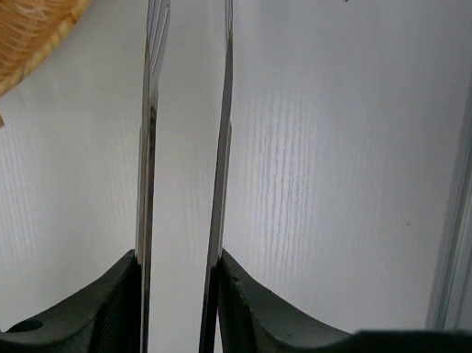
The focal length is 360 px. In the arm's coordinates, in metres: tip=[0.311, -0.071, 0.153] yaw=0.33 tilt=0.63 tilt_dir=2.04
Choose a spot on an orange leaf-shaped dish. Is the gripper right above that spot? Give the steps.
Orange leaf-shaped dish: at (13, 25)
Going straight down, the gripper lands at: (196, 189)
Error right in the image ≈ -0.126 m
Error up in the image ≈ 0.116 m
Image right, in the arm's axes = (cos(yaw), sin(yaw)) = (cos(0.33), sin(0.33)) = (0.946, 0.324)
Image up, in the arm's axes = (-sin(yaw), cos(yaw)) = (-0.324, 0.946)
Move = error right · image right + error up · image up = -0.126 · (0.946, 0.324) + 0.116 · (-0.324, 0.946) = (-0.157, 0.069) m
Target = tip + move = (0.311, -0.071) + (-0.157, 0.069) = (0.154, -0.002) m
Distance to move = √((-0.157)² + 0.069²) = 0.171 m
Lined up (within 0.02 m)? 0.171 ≥ 0.02, so no
